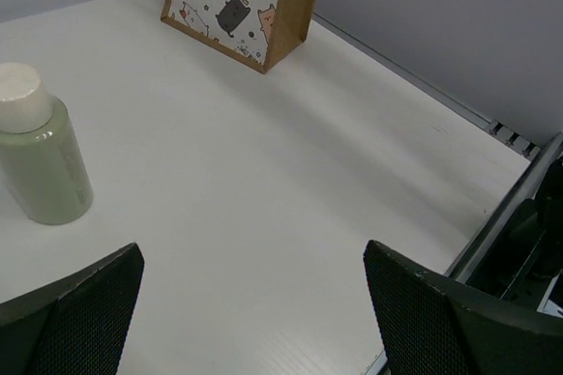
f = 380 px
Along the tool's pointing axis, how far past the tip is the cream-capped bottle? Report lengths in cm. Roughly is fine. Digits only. 15
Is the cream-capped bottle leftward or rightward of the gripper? left
